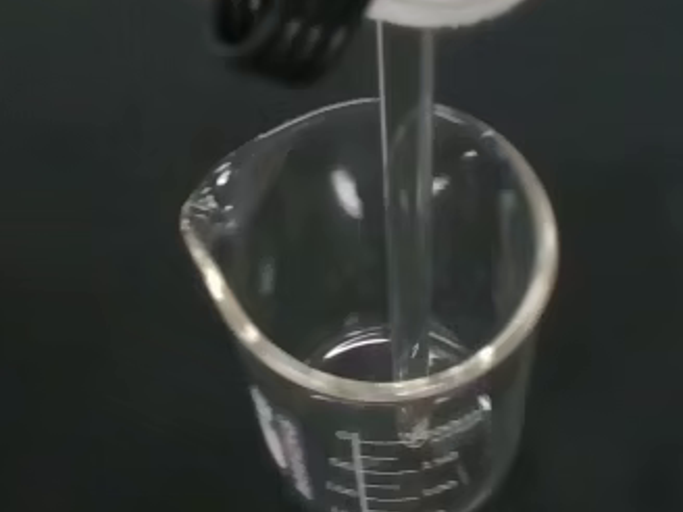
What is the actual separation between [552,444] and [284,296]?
82 millimetres

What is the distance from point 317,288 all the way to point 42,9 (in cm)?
16.6

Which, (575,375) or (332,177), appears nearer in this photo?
(332,177)

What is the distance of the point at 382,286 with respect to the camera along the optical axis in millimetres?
321

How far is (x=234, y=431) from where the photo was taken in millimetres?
335

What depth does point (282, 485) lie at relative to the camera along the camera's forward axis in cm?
32.6

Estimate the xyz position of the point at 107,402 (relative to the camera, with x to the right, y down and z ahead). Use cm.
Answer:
(-6.4, 4.0, 34.1)

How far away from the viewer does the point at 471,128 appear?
0.853 feet

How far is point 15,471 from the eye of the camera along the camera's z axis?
0.332 meters

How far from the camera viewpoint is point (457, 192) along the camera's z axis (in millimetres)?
276

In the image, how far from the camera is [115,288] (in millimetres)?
360

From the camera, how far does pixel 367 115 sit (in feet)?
0.884

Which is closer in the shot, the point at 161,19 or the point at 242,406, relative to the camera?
the point at 242,406

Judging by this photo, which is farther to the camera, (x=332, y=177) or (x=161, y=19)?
(x=161, y=19)

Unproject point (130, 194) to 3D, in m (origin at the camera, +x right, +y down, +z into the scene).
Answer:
(-0.063, -0.018, 0.376)

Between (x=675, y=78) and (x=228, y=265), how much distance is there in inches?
7.09

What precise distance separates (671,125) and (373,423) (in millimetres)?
172

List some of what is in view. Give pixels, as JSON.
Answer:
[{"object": "beaker", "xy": [380, 344]}]
